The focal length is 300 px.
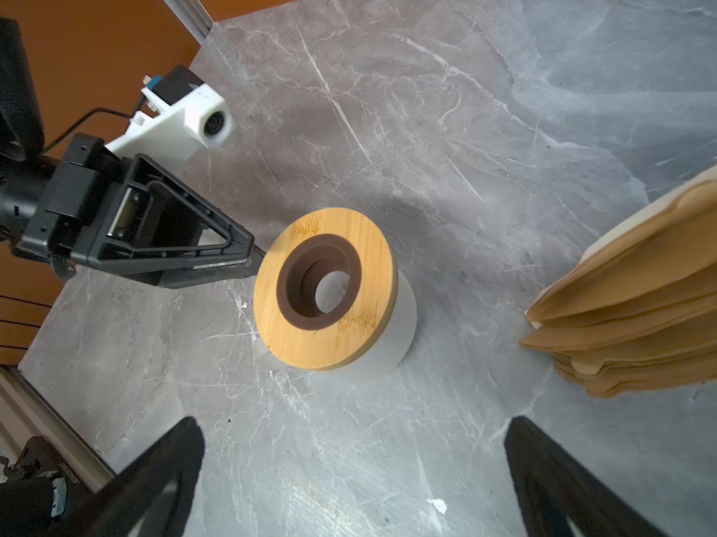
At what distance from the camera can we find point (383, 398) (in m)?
0.25

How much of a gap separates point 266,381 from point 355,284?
0.567 feet

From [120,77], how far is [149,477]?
731 millimetres

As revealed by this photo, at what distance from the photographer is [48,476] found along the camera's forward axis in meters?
0.35

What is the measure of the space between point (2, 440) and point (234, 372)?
16.23 inches

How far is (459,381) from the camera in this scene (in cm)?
23.2

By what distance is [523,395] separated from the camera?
8.41 inches

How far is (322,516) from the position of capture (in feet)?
0.78

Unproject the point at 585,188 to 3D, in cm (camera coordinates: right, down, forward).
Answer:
(18.3, -6.1, 24.2)

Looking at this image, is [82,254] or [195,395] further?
[195,395]

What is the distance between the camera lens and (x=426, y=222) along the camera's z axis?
0.29m

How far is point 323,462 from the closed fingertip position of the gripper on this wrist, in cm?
18.7

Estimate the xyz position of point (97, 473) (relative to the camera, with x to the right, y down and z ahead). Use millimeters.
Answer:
(-291, 214, 341)

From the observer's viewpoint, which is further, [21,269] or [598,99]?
[21,269]

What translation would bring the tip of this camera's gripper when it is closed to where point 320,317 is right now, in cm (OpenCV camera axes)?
(-2.2, -2.1, 8.7)

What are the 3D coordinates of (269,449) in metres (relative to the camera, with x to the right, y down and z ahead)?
(-0.079, 0.150, 0.272)

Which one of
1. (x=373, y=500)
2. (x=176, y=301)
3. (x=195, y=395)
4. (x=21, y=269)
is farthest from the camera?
(x=21, y=269)

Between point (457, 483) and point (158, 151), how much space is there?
30.3 cm

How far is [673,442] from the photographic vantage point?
0.18m

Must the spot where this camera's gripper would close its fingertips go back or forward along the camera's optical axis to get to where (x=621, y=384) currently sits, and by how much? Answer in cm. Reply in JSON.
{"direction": "forward", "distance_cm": 6.5}

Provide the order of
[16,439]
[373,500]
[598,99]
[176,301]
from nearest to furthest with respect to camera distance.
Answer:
[373,500] → [598,99] → [176,301] → [16,439]

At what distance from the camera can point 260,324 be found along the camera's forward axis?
197 mm

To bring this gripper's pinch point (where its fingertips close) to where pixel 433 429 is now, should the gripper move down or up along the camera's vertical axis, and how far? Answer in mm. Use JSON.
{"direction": "down", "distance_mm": 64}

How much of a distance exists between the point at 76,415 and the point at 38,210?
0.36m

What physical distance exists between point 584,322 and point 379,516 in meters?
0.19

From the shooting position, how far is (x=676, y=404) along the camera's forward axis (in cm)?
18.3

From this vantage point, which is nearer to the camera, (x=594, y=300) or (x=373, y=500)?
(x=594, y=300)
